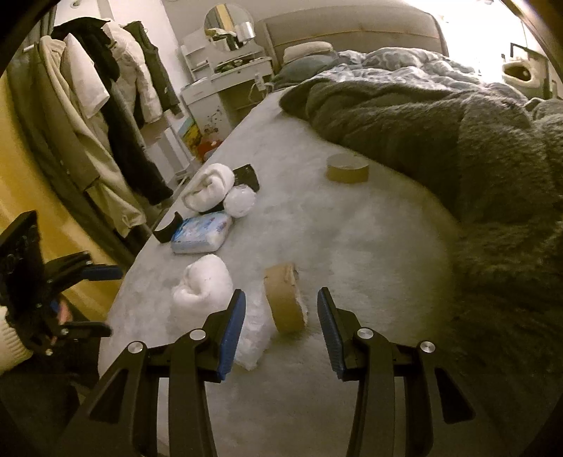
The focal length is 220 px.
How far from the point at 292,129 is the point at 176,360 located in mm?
477

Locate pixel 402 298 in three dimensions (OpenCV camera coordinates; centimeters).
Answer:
(8.9, 4.5, 13.7)

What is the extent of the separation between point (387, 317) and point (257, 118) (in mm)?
646

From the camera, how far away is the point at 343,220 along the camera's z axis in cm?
20.7

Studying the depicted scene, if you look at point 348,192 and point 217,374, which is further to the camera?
point 348,192

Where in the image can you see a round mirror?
(229,32)

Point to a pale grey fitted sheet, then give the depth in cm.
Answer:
[369, 225], 19.3 cm

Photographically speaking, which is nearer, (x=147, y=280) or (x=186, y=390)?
(x=186, y=390)

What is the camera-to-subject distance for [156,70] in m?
0.738

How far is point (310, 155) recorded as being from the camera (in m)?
0.323

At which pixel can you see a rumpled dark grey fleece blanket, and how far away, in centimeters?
(440, 130), 14.6 centimeters

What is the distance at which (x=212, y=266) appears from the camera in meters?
0.150

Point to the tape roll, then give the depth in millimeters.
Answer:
[284, 303], 125 millimeters

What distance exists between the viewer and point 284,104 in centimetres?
51.7

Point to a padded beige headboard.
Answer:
[352, 32]

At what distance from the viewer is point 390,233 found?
0.584 ft

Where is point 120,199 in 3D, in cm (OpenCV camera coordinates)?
(-59.9, -13.9, 63.4)

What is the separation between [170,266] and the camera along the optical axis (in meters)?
0.236

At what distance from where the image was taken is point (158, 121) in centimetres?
101.0

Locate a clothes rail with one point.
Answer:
(105, 94)

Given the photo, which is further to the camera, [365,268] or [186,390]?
[365,268]

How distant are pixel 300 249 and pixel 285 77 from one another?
1.196 meters

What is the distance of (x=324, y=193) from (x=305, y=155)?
11.5 cm
